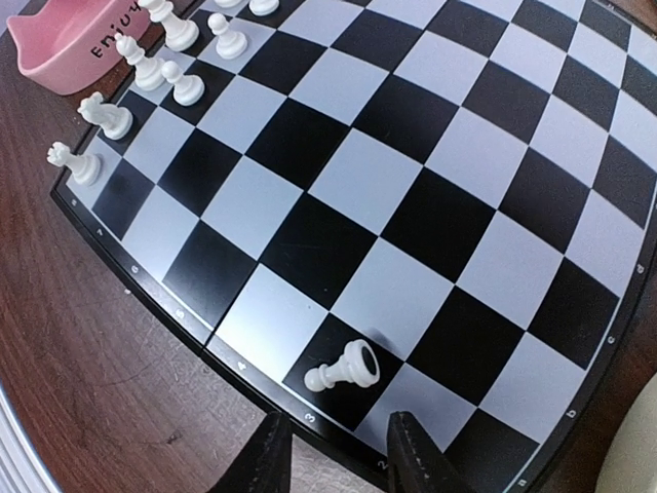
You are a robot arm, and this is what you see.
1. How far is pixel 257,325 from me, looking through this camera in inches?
Around 4.9 inches.
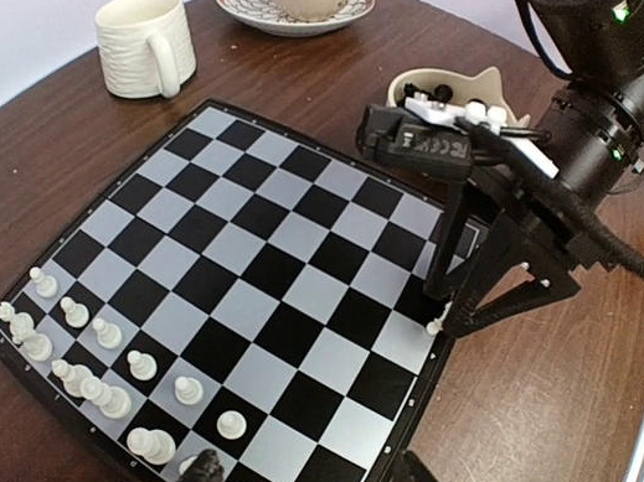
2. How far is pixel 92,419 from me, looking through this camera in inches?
Around 7.9 inches.
